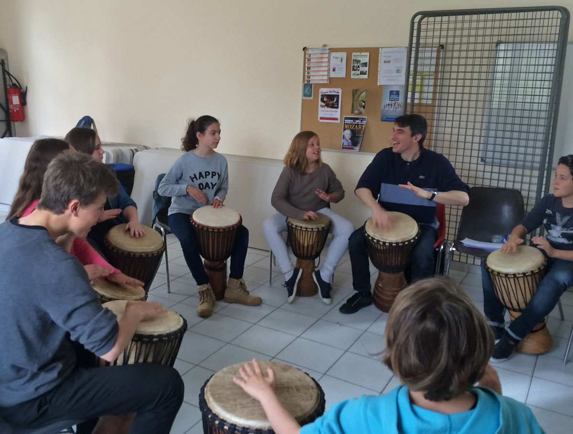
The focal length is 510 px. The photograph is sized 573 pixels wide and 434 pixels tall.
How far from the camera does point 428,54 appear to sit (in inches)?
145

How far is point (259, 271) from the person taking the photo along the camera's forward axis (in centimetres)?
392

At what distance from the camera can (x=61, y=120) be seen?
5.60m

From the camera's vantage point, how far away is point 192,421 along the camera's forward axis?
2104 mm

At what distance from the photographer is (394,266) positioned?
3.12 metres

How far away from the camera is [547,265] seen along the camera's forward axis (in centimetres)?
271

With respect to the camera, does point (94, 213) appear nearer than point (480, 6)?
Yes

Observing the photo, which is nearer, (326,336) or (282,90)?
(326,336)

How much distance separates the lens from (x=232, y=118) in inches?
181

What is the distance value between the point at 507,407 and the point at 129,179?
373cm

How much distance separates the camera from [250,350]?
8.85ft

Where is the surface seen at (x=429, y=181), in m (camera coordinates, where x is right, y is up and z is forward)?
(0.91, 0.22, 3.22)

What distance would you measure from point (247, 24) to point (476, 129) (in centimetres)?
210

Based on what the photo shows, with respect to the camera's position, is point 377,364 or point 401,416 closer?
point 401,416

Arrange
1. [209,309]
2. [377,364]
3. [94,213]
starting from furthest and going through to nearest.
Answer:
[209,309] > [377,364] > [94,213]

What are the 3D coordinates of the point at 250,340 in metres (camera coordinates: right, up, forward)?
(-0.20, -0.68, 2.81)

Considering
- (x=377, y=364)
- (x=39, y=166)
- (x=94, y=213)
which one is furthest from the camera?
(x=377, y=364)

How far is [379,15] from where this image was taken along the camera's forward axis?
12.5 feet

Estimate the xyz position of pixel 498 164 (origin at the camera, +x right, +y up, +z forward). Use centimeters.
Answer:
(152, 38, 363)

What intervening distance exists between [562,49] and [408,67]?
96cm

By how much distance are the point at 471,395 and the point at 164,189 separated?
2646mm

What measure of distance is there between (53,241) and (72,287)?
15 cm

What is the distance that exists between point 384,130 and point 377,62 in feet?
1.69
